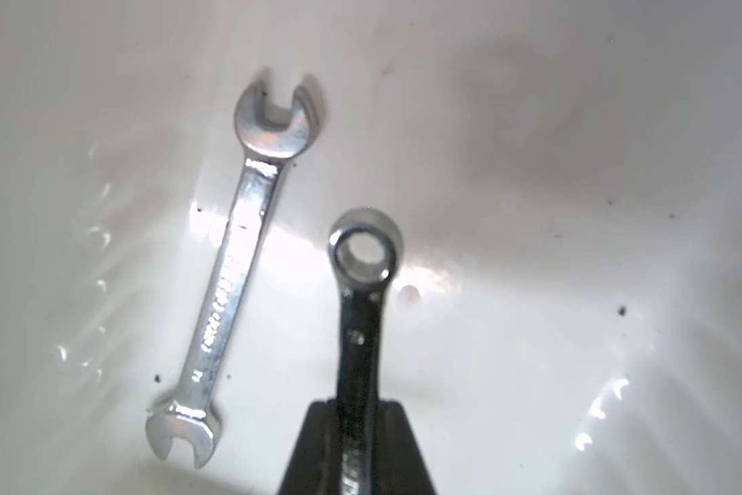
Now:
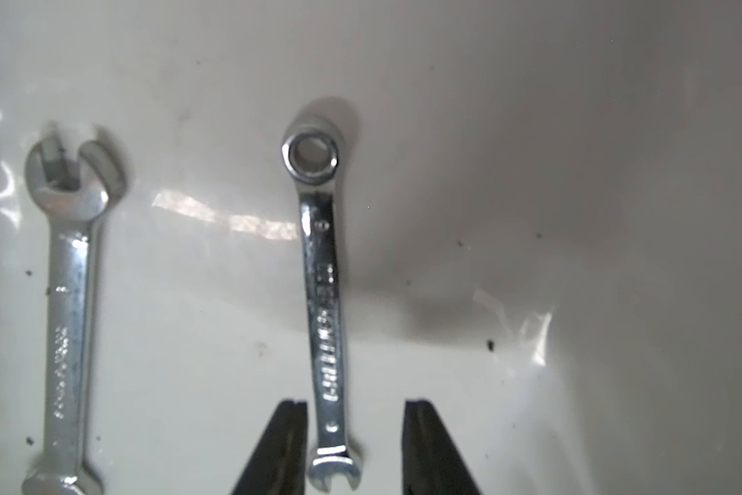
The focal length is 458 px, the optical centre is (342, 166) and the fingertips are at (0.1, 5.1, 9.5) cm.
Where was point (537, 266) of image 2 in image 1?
[673, 237]
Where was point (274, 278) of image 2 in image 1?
[435, 227]
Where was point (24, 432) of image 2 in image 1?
[157, 368]
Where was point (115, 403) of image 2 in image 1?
[253, 342]
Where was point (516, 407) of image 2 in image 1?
[612, 389]
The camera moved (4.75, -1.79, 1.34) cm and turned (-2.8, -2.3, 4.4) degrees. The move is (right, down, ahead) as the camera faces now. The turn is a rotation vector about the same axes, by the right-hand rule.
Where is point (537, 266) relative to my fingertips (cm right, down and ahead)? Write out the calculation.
In image 1: (673, 237)
Lens distortion: small
With the camera's turn undone = (673, 237) rotated by (2.8, 2.3, -4.4) degrees = (704, 189)
Disparity in x = 704 − 537 = 167 px
Pixels from centre = 704 − 342 = 362 px
Depth = (focal length × move right − pixels from centre × move ahead) / disparity = (458 × 4.75 − 362 × 1.34) / 167 = (2175.5 − 485.08) / 167 = 1690.42 / 167 = 10.1 cm
Right of the camera = (x − centre x) × depth / focal length = (537 − 342) × 10.1 / 458 = 4.3 cm
Down from the camera = (y − centre y) × depth / focal length = (266 − 166) × 10.1 / 458 = 2.2 cm
Offset = (right, down, depth) − fingertips = (4.3, 2.2, 10.1) − (0.1, 5.1, 9.5) = (4.2, -2.9, 0.6) cm
Between the fingers? no
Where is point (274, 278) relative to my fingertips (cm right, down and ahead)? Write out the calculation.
In image 1: (435, 227)
Lens distortion: small
With the camera's turn undone = (435, 227) rotated by (2.8, 2.3, -4.4) degrees = (457, 197)
Disparity in x = 457 − 274 = 183 px
Pixels from centre = 457 − 342 = 115 px
Depth = (focal length × move right − pixels from centre × move ahead) / disparity = (458 × 4.75 − 115 × 1.34) / 183 = (2175.5 − 154.1) / 183 = 2021.4 / 183 = 11.0 cm
Right of the camera ≈ -1.7 cm
Down from the camera ≈ 2.5 cm
Offset = (right, down, depth) − fingertips = (-1.7, 2.5, 11.0) − (0.1, 5.1, 9.5) = (-1.8, -2.6, 1.5) cm
Between the fingers? no
